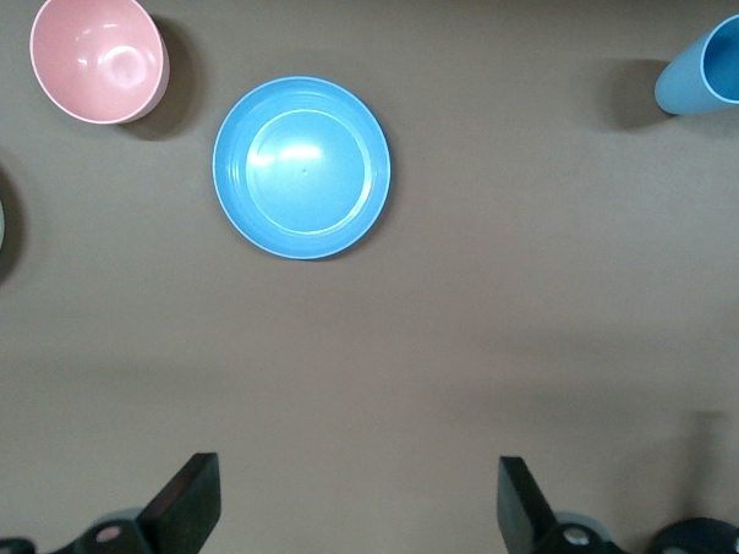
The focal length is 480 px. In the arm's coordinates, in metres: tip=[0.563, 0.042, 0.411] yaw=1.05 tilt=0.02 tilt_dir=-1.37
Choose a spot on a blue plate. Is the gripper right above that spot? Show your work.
Blue plate: at (300, 159)
Spot straight below the gripper: (388, 300)
Error right in the picture ≈ -0.099 m
Error up in the picture ≈ 0.166 m
Picture right, in the arm's axes = (cos(yaw), sin(yaw)) = (cos(1.05), sin(1.05)) = (0.498, 0.867)
Picture up, in the arm's axes = (-sin(yaw), cos(yaw)) = (-0.867, 0.498)
Move = error right · picture right + error up · picture up = -0.099 · (0.498, 0.867) + 0.166 · (-0.867, 0.498) = (-0.193, -0.003) m
New position = tip + move = (0.563, 0.042) + (-0.193, -0.003) = (0.370, 0.039) m
Length of the move = √((-0.193)² + (-0.003)²) = 0.193 m
Lined up (within 0.02 m)? 0.193 ≥ 0.02, so no
